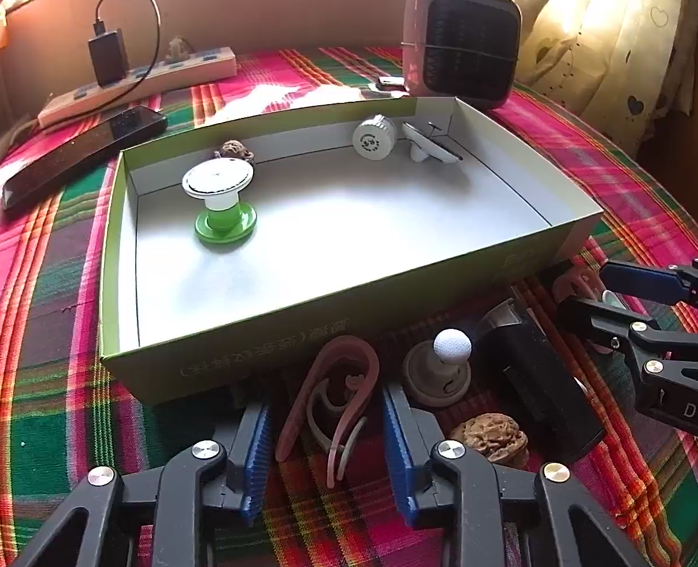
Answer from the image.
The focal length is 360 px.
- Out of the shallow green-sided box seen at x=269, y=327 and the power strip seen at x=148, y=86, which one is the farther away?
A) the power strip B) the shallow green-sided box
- A
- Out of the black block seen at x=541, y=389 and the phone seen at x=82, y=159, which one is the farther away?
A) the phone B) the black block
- A
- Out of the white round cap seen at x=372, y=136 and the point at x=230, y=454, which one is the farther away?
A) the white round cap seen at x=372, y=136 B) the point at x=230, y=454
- A
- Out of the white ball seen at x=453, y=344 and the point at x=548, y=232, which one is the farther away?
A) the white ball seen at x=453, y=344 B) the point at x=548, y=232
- B
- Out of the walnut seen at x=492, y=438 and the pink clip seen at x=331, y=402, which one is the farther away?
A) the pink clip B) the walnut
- A
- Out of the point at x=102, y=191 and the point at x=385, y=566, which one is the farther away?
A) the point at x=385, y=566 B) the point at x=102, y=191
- B
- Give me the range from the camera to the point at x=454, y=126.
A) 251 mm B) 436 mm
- A
